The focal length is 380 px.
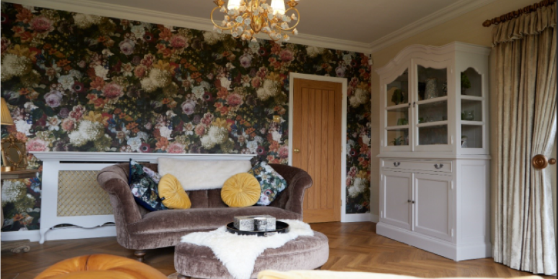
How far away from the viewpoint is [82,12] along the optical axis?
394 centimetres

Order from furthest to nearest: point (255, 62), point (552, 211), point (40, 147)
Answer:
point (255, 62) > point (40, 147) > point (552, 211)

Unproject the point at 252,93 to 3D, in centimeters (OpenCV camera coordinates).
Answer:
(-32, -56, 462)

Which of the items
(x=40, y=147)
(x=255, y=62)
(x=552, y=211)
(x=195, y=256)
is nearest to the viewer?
(x=195, y=256)

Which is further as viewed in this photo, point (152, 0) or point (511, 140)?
point (152, 0)

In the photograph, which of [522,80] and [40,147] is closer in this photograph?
[522,80]

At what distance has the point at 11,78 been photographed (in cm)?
370

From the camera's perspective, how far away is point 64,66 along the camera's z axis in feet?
12.7

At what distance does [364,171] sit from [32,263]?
3.84 meters

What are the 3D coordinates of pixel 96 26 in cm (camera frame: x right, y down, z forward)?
(-192, -119, 399)

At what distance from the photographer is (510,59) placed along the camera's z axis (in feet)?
10.5

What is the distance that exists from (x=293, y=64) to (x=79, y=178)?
2778mm

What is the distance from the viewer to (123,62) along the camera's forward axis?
4078 mm

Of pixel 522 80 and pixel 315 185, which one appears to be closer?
pixel 522 80

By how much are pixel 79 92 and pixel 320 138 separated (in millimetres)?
2857

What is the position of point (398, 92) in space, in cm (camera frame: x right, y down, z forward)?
(129, -51, 411)

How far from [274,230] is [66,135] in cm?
264

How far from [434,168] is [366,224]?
1.63 meters

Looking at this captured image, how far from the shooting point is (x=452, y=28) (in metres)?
3.97

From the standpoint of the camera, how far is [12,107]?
12.1 ft

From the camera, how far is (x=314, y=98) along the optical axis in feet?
16.2

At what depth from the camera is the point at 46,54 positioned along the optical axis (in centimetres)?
381

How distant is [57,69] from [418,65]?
3661mm
